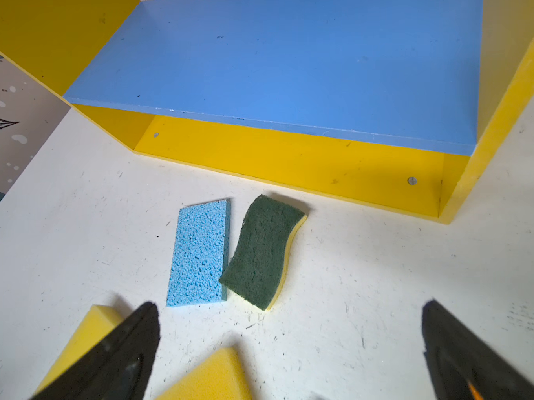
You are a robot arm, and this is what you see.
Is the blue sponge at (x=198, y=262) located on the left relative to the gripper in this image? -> Yes
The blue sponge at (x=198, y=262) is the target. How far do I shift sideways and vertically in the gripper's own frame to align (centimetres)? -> Left: 11.7 centimetres; down: 16.5 centimetres
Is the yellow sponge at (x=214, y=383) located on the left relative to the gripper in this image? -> Yes
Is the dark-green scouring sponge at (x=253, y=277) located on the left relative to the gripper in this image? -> Yes
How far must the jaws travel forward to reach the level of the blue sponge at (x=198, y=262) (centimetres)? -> Approx. 18.4 centimetres
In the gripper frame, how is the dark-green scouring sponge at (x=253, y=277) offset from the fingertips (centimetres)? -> Left: 4.3 centimetres; down: 15.1 centimetres; forward: 15.1 centimetres
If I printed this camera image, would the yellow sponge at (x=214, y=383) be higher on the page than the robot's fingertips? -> No
